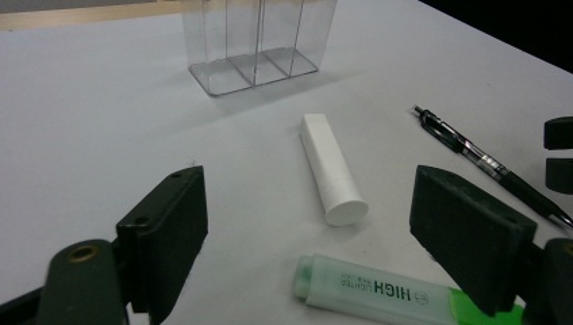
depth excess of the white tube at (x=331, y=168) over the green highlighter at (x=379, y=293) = 4.4 centimetres
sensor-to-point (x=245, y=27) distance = 22.7 centimetres
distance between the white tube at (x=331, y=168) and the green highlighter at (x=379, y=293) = 7.7 centimetres
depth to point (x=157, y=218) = 6.7 centimetres
